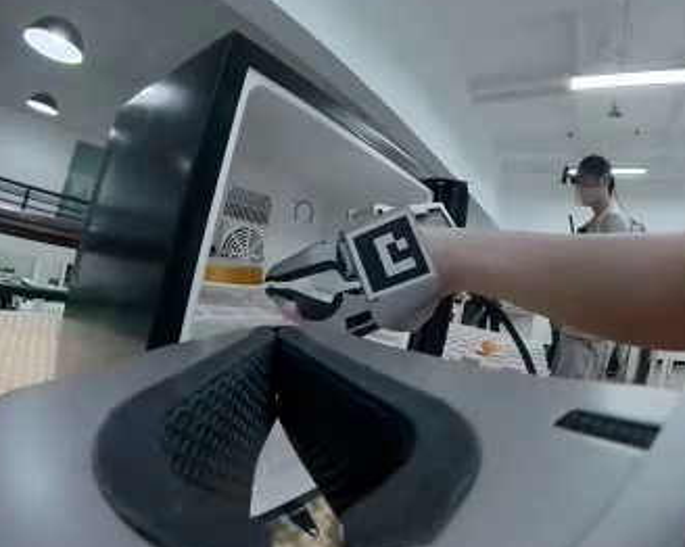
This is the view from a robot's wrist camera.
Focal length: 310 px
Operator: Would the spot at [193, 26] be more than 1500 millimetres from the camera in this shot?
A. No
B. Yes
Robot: B.
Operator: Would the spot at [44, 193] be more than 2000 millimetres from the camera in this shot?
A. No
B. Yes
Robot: B.
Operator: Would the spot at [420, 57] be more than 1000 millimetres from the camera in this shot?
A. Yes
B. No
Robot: A.
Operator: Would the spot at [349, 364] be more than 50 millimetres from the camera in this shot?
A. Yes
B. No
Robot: A.
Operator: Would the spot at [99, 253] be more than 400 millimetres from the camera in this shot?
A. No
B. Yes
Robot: A.
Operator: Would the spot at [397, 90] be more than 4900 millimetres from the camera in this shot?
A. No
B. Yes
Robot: A.
